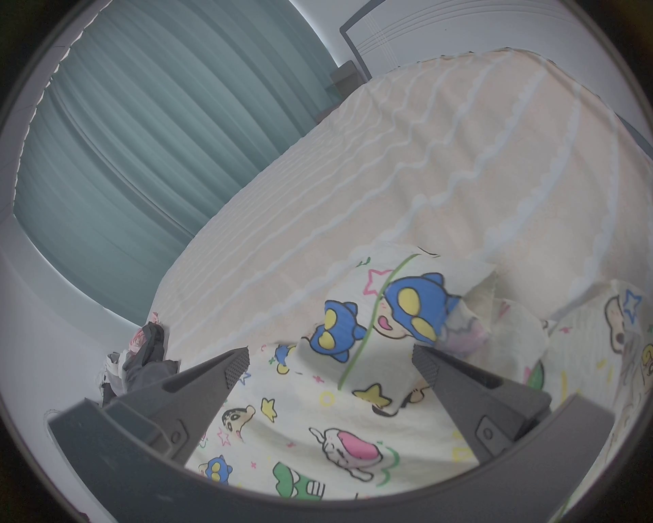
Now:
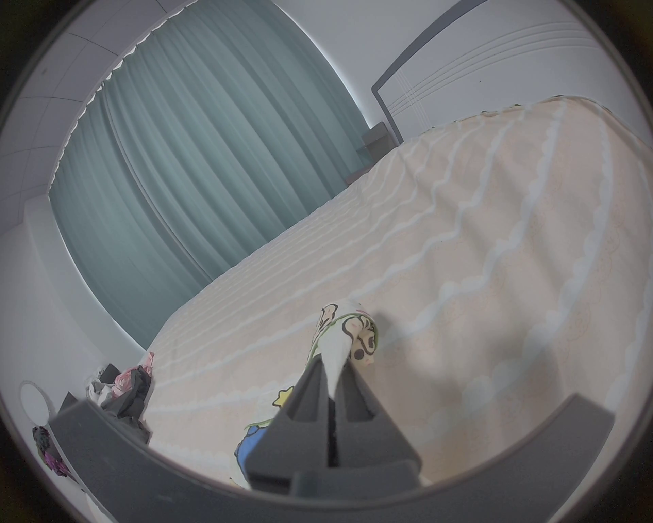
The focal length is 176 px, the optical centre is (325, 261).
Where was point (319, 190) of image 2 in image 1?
[290, 130]
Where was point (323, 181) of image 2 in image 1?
[293, 121]
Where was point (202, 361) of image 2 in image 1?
[215, 280]
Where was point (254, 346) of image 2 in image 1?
[264, 243]
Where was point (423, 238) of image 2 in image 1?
[385, 146]
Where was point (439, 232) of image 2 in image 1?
[396, 141]
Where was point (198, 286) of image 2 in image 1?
[181, 245]
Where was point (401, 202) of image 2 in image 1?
[368, 127]
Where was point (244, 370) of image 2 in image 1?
[260, 259]
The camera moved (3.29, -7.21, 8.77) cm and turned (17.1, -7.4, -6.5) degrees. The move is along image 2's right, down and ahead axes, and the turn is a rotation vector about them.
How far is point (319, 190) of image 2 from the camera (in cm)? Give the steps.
In image 1: (290, 130)
Lens distortion: too large to triangulate
Depth ≈ 122.6 cm
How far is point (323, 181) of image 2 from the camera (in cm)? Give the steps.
In image 1: (293, 121)
Lens distortion: too large to triangulate
Depth ≈ 122.4 cm
